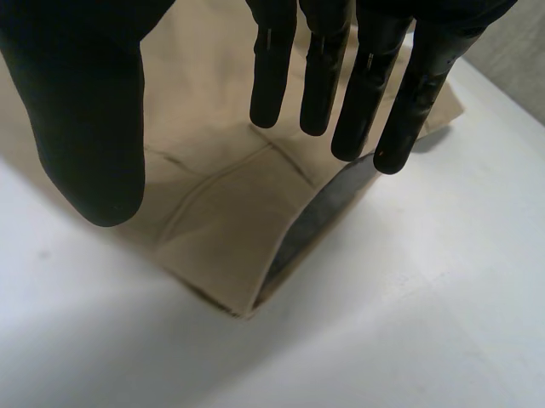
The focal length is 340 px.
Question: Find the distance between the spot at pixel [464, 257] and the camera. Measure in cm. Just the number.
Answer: 23.1

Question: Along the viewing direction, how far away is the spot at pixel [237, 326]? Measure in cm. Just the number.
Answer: 14.3

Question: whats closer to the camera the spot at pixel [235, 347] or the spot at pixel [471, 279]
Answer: spot at pixel [235, 347]

